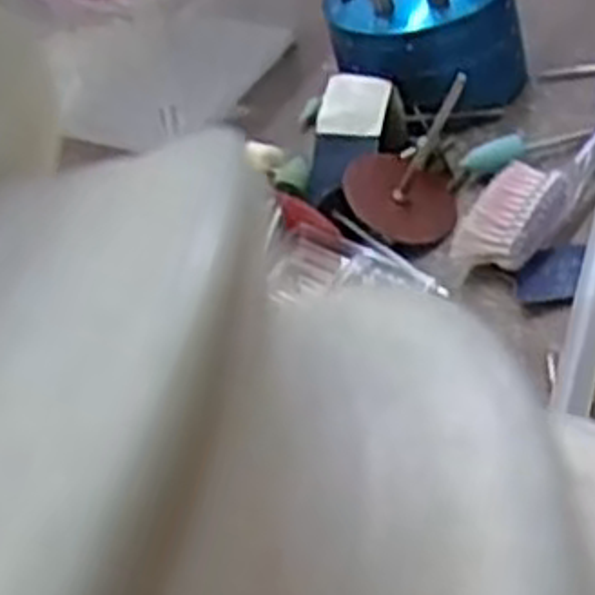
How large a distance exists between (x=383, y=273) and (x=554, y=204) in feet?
0.158

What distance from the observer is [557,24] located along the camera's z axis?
41.0 centimetres

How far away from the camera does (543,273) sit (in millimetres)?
311

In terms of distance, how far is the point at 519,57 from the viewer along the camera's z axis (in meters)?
0.379

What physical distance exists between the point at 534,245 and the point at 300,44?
16.0cm

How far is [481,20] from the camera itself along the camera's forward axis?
13.99 inches

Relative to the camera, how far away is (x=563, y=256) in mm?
313

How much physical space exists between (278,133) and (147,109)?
0.136 feet

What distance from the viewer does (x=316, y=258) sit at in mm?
327

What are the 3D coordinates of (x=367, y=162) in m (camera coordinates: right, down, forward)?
(0.020, -0.038, 0.346)

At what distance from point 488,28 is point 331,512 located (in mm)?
312

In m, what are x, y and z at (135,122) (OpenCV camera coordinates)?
(-0.051, -0.055, 0.389)

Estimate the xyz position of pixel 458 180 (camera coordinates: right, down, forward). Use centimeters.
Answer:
(4.6, -3.3, 35.1)

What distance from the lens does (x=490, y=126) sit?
14.65 inches

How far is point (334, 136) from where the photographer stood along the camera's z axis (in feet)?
1.173

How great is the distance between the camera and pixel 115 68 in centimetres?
37.8
